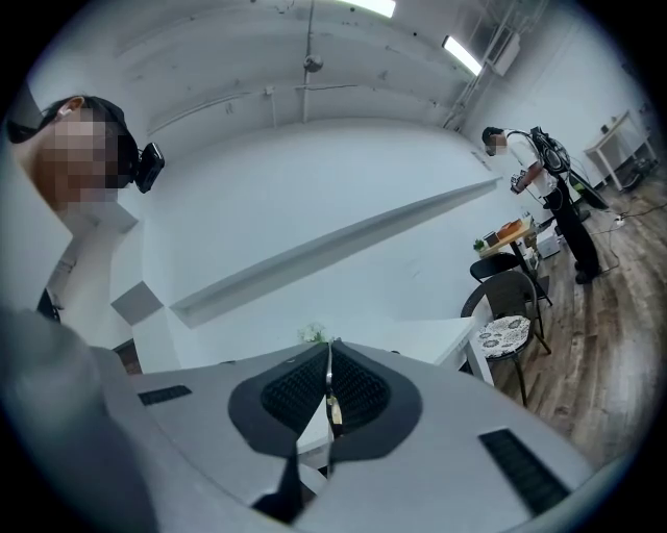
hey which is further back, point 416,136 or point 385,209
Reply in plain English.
Point 416,136 is farther.
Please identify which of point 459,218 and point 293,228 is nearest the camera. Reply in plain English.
Looks like point 293,228.
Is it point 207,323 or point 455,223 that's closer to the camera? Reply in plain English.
Should be point 207,323.
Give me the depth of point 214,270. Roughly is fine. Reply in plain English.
I'd estimate 84 centimetres.
